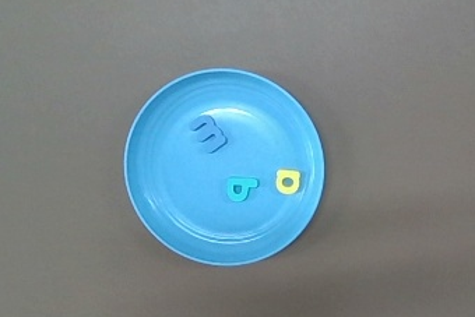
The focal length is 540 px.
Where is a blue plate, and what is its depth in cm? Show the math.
Pixel: (224, 162)
Opposite edges: (125, 166), (323, 166)
Span in pixels = 323 - 125 = 198 px
True span ≈ 19.6 cm
Depth = focal length × true span / span in pixels = 540 × 19.6 / 198 = 53.5 cm
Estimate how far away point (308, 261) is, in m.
0.58
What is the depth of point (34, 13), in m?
0.53
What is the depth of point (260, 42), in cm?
53.9
